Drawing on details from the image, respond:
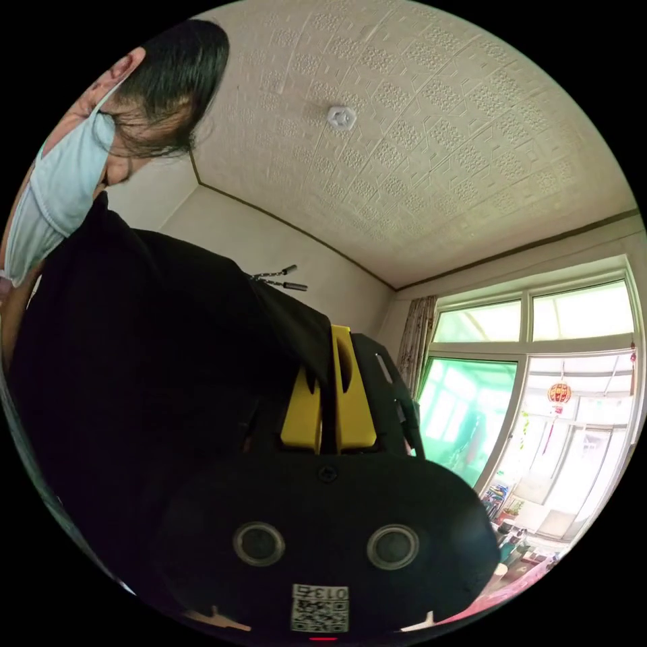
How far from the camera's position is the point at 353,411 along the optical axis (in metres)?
0.070
